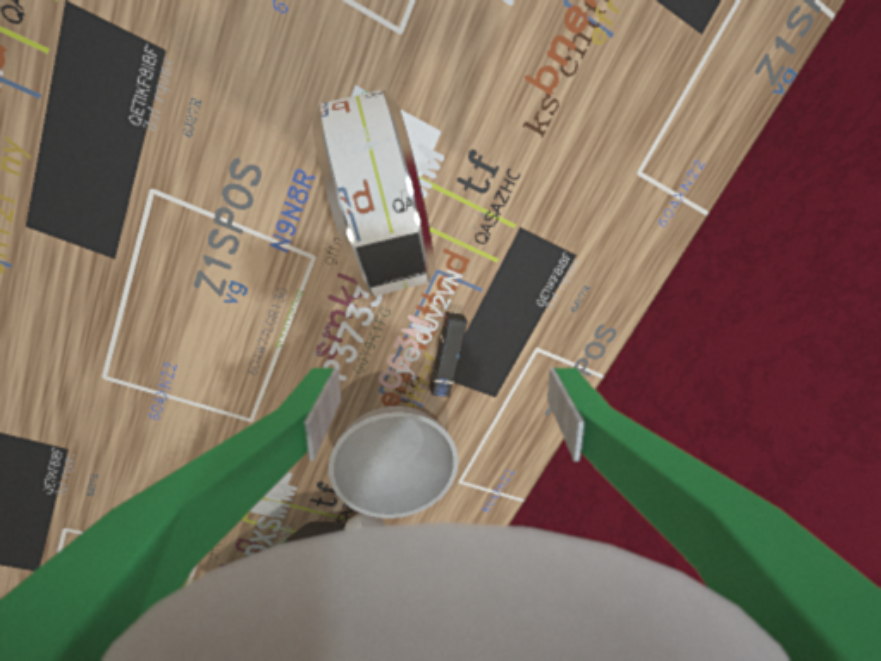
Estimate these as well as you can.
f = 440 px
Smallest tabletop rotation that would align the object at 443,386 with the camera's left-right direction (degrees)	78°
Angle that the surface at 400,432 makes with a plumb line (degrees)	90°
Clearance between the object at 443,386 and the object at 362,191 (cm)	4.1 centimeters
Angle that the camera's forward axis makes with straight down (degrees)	23°
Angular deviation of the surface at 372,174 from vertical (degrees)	73°
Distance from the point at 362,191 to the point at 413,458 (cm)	20.2 centimeters
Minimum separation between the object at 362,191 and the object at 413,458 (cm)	7.8 centimeters
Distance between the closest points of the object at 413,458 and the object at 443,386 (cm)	1.2 centimeters
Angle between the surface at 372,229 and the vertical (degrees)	81°
